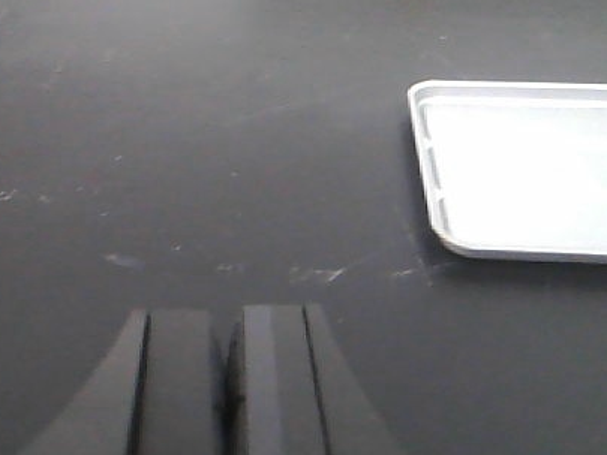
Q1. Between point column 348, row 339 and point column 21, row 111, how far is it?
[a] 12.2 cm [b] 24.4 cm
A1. b

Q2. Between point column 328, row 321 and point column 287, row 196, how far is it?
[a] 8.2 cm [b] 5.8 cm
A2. a

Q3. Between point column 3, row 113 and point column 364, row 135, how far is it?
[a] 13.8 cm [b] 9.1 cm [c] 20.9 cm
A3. c

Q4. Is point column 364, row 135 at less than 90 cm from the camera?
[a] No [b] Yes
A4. b

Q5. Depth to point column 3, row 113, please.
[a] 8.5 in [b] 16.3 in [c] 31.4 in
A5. b

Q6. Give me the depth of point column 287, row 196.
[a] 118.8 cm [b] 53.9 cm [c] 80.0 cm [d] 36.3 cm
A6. d

